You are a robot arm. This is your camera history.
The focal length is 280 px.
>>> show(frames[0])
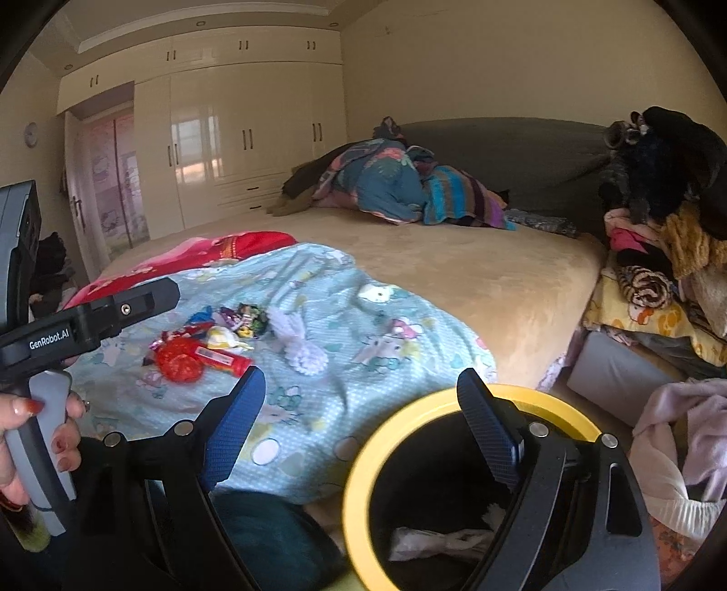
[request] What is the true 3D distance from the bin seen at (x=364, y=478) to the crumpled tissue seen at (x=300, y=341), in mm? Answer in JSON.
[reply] {"result_mm": 199}
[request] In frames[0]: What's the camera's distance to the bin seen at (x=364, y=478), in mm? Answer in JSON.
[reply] {"result_mm": 203}
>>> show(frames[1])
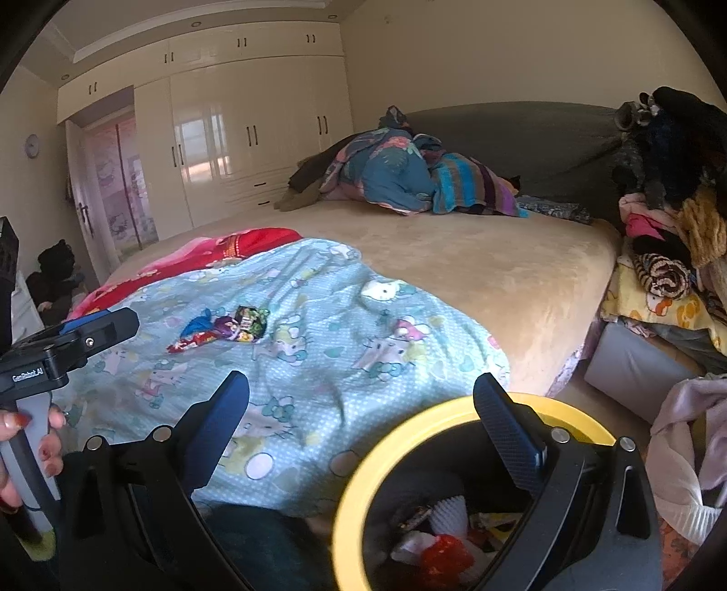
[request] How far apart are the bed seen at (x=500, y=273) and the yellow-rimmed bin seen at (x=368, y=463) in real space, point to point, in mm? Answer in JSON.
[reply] {"result_mm": 497}
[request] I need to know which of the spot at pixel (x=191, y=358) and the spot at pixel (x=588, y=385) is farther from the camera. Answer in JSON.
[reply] {"result": "spot at pixel (x=588, y=385)"}
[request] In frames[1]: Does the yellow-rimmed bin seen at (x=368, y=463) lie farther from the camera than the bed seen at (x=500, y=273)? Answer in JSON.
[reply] {"result": false}
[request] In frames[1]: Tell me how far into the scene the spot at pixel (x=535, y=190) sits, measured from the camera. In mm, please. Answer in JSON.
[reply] {"result_mm": 1198}
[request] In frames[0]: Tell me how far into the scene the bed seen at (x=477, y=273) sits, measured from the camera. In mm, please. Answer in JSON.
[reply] {"result_mm": 653}
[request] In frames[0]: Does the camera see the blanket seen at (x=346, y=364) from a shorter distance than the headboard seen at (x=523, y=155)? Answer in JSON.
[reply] {"result": true}
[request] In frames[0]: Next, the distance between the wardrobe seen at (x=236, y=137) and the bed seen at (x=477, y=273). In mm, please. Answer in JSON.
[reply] {"result_mm": 2777}
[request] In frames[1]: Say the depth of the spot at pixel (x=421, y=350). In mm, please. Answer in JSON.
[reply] {"result_mm": 340}
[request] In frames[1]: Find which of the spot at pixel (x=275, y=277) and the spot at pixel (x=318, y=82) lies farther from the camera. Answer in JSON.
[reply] {"result": "spot at pixel (x=318, y=82)"}
